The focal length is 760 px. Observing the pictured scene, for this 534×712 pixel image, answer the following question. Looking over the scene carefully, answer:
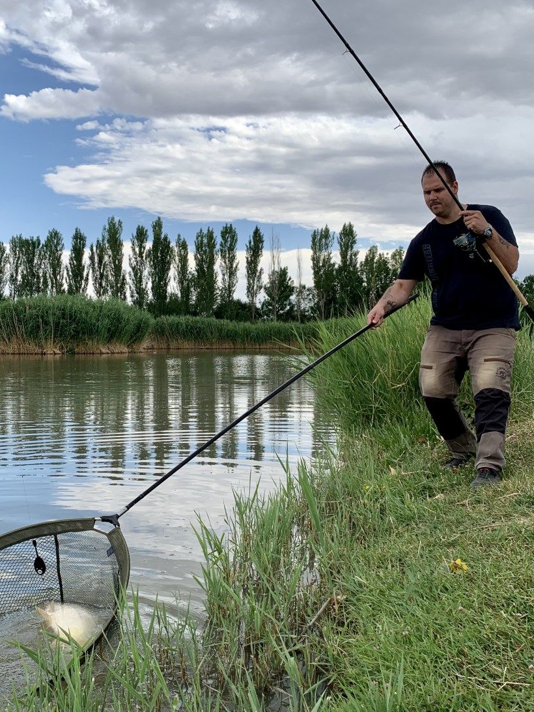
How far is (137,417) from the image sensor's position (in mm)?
11998

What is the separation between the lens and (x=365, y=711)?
240 centimetres

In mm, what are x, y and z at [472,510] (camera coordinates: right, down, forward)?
(1172, 882, 4375)

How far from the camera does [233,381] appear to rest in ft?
61.6

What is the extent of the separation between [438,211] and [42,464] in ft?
16.2

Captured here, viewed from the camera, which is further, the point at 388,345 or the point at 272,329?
the point at 272,329

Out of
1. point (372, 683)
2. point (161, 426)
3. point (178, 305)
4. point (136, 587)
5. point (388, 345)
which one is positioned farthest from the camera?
point (178, 305)

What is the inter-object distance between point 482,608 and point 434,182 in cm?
316

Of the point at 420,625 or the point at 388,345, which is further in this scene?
the point at 388,345

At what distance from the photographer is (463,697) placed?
94.7 inches

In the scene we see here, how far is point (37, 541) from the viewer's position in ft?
12.6

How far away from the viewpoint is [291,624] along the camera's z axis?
363 centimetres

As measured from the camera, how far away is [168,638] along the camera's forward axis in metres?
3.32

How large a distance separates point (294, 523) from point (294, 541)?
1.18ft

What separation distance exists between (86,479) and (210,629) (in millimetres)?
4018

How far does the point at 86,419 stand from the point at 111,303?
74.0 ft

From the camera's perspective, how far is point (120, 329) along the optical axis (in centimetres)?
3346

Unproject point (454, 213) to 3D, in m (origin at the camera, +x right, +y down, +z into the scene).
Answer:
(1.30, -0.99, 5.36)

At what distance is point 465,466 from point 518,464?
40 cm

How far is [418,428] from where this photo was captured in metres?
7.01

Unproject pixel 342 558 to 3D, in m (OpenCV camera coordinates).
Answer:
(0.42, 1.12, 4.19)

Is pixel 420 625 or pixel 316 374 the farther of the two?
pixel 316 374

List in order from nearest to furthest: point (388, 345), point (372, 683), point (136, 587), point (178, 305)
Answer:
point (372, 683)
point (136, 587)
point (388, 345)
point (178, 305)
